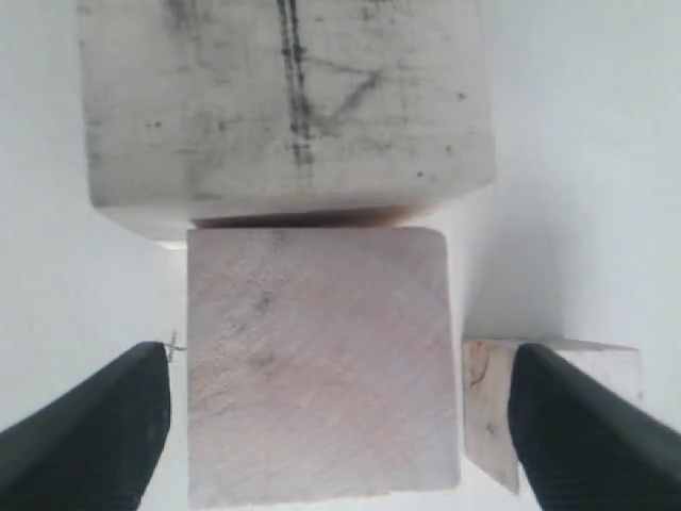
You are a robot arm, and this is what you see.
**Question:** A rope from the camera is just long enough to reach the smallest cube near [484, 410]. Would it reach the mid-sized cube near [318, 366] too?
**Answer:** Yes

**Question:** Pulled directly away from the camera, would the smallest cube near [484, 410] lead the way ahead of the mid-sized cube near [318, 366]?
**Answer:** Yes

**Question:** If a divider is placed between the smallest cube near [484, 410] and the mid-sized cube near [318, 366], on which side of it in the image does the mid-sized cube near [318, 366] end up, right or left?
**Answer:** Left

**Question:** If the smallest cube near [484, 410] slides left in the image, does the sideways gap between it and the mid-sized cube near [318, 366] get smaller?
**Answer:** Yes

